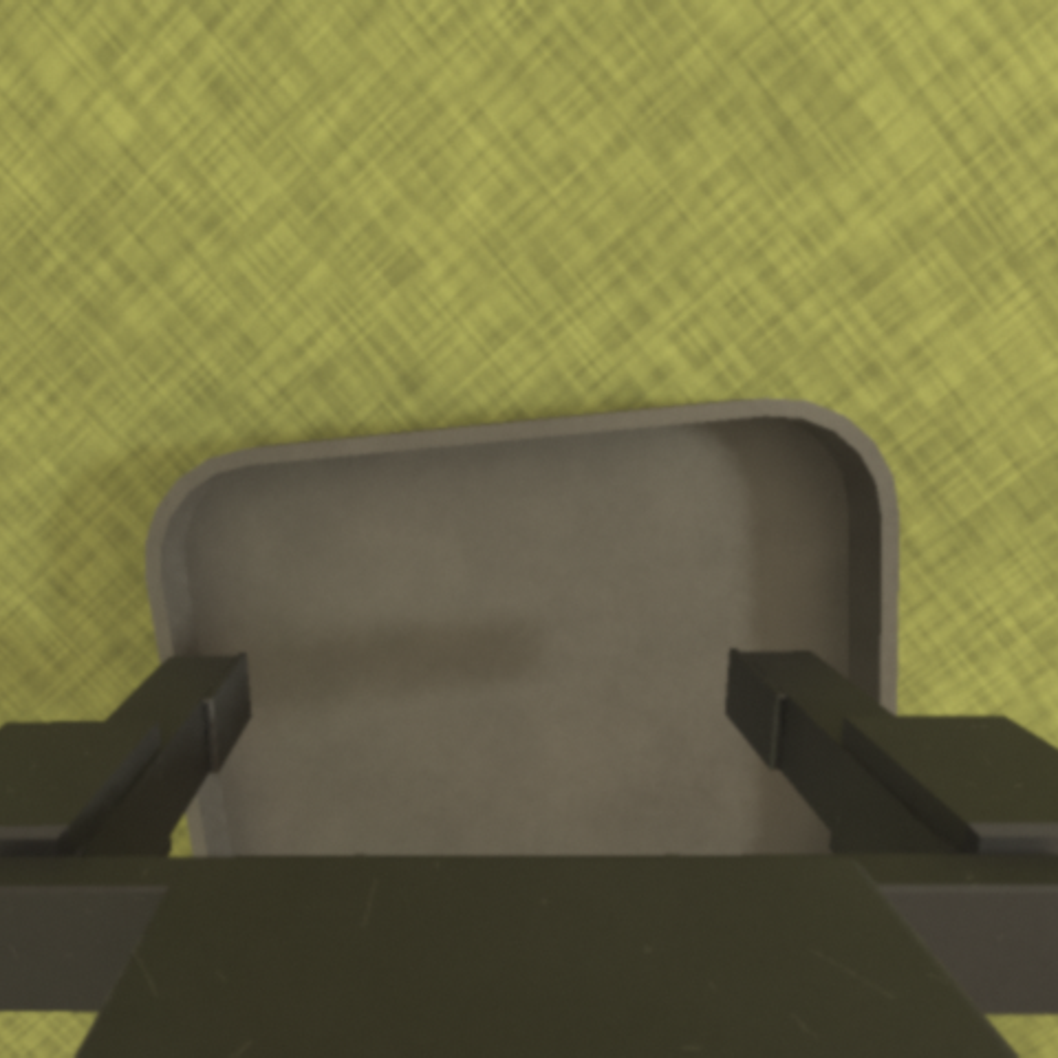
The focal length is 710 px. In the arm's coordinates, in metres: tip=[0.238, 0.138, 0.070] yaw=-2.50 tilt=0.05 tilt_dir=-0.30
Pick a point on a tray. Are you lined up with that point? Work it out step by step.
Tray: pixel (525, 627)
Where the gripper would land: (484, 635)
Error right in the image ≈ 0.010 m
Error up in the image ≈ 0.002 m
Image right, in the arm's axes = (cos(yaw), sin(yaw)) = (cos(-2.50), sin(-2.50)) = (-0.801, -0.598)
Image up, in the arm's axes = (-sin(yaw), cos(yaw)) = (0.598, -0.801)
Move = error right × image right + error up × image up = 0.010 × (-0.801, -0.598) + 0.002 × (0.598, -0.801) = (-0.007, -0.008) m
Goal = tip + move = (0.238, 0.138) + (-0.007, -0.008) = (0.231, 0.130) m
Length of the move = √((-0.007)² + (-0.008)²) = 0.011 m
Lined up (within 0.02 m)? 0.011 < 0.02, so yes
